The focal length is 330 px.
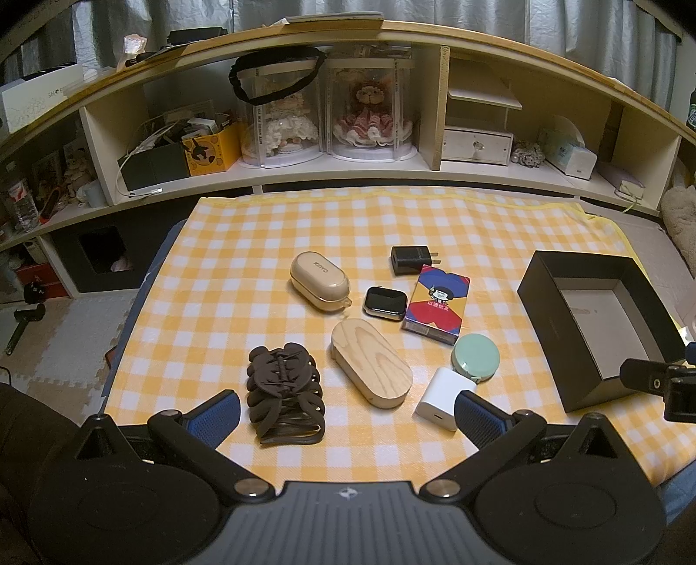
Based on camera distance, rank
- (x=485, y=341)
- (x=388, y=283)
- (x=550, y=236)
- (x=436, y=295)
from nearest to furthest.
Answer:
(x=485, y=341) → (x=436, y=295) → (x=388, y=283) → (x=550, y=236)

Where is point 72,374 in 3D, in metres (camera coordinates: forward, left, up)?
(0.553, 0.642, -0.138)

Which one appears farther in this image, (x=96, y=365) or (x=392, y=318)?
(x=96, y=365)

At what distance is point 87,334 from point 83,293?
0.690 ft

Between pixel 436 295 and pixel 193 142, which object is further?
pixel 193 142

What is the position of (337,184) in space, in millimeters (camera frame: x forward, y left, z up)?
(572, 17, 246)

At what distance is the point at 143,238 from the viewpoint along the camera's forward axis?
25.14 inches

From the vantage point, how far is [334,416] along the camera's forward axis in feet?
0.878

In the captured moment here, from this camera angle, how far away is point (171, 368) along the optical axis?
278mm

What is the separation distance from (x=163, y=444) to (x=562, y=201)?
73.8 centimetres

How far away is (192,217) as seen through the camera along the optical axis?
0.424 metres

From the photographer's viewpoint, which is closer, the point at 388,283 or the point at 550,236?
the point at 388,283

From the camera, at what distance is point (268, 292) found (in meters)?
0.352

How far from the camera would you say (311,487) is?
0.201 feet

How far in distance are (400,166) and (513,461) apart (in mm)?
587

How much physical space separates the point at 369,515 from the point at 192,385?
26.2 cm

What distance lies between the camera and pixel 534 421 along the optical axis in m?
0.085

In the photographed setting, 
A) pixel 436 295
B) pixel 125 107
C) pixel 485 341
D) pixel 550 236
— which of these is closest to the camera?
pixel 485 341

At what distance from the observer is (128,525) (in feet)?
0.131

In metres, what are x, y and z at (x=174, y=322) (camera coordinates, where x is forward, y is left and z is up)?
(0.312, 0.183, -0.007)

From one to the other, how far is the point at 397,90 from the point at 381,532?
0.628 meters

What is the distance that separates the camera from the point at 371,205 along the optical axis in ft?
1.476

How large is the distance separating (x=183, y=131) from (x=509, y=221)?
2.110 feet
